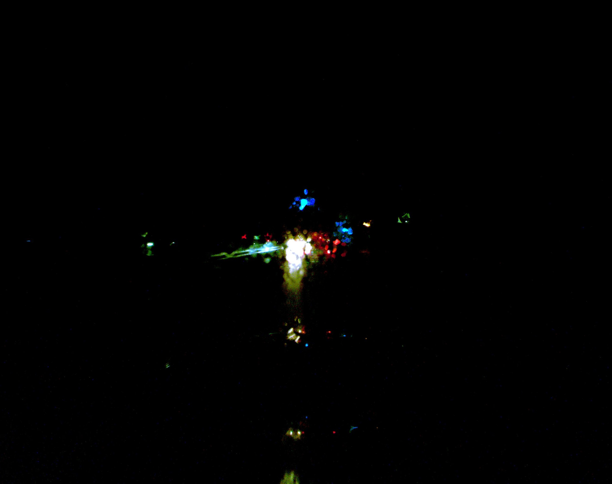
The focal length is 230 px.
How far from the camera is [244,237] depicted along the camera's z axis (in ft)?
152

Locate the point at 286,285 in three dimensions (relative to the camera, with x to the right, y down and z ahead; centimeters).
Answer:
(-85, 154, 799)

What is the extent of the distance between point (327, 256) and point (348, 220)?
1122 centimetres

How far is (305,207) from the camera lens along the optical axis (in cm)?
2294

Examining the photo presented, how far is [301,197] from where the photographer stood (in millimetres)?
22860

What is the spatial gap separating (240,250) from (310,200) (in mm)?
27506

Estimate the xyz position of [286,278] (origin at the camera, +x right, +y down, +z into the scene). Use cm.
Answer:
(-97, 153, 929)

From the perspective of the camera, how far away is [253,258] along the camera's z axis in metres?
46.5

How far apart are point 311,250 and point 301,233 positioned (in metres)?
1.04

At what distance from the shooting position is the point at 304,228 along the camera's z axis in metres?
12.7

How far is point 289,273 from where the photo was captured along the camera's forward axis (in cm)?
1085

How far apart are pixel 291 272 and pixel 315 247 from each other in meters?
2.22

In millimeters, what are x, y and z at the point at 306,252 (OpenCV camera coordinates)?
(-201, 650, 12616)

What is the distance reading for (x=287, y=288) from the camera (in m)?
7.56

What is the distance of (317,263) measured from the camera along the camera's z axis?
41.1 feet

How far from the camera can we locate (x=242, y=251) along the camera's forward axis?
151 feet
